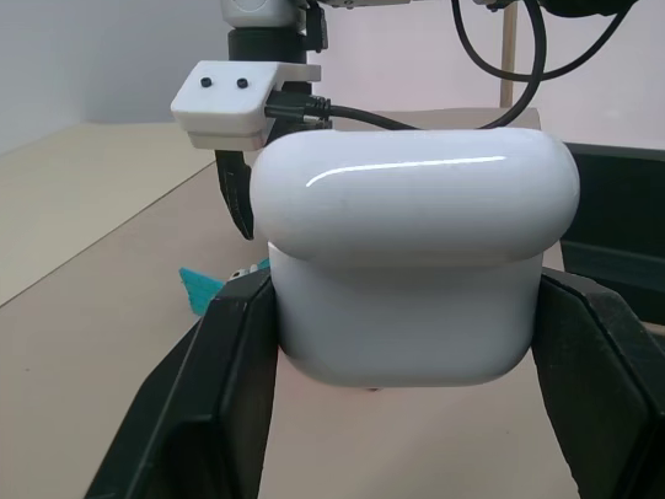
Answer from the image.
Prompt: What distance separates the small glossy white rounded case @ x=416, y=251 from the camera? Reply in plain English.
Response: Close to 7.3 centimetres.

Prompt: The spot at x=278, y=6 farther than the spot at x=418, y=370 by? Reply in plain English.
Response: About 17.8 centimetres.

Prompt: Estimate the distance from the camera to the spot at x=342, y=380. Reply in plain English.
Response: Its depth is about 9.1 centimetres.

Prompt: Measure the spot at x=278, y=6 to the small glossy white rounded case @ x=416, y=251, straight line. Reply in plain English.
Response: approx 23.8 centimetres

Prompt: From this vantage point, how far off is the spot at x=267, y=123? Reply in plain English.
Response: About 24.2 centimetres.

Prompt: How far would I have to move to get from the spot at x=613, y=312 to the spot at x=418, y=370 in a straight line? Reply in plain English.
Response: About 3.4 centimetres apart.

